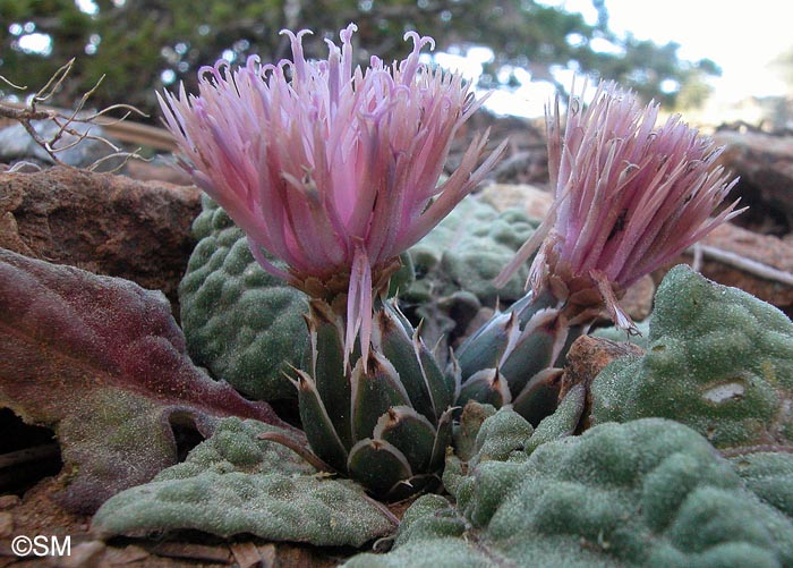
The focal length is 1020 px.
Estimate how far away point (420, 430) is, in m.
0.11
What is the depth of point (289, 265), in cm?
10.5
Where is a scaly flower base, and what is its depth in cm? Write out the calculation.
Pixel: (376, 404)
Opposite edges: (324, 302), (415, 490)
Span in pixels = √((415 - 324)² + (490 - 302)²) = 209 px
True span ≈ 2.2 cm
Distance = focal length × true span / span in pixels = 1020 × 2.2 / 209 = 10.7 cm
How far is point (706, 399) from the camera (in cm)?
9.0
